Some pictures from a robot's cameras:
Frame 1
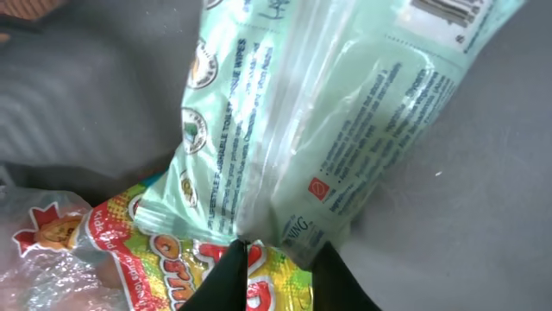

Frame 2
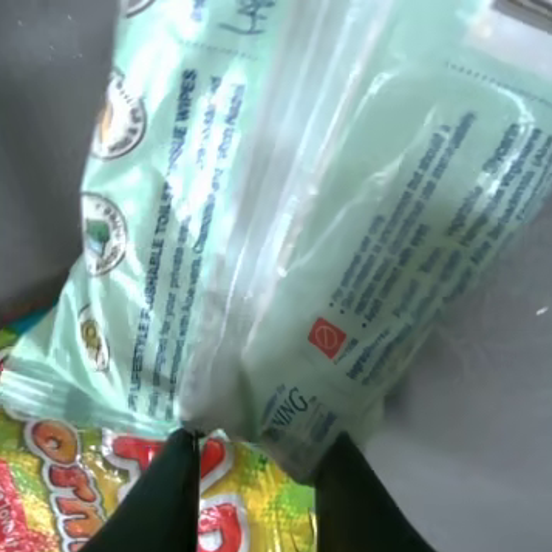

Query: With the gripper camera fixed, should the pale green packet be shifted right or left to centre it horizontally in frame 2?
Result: Left.
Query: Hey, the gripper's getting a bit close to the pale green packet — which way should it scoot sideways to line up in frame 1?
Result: Right.
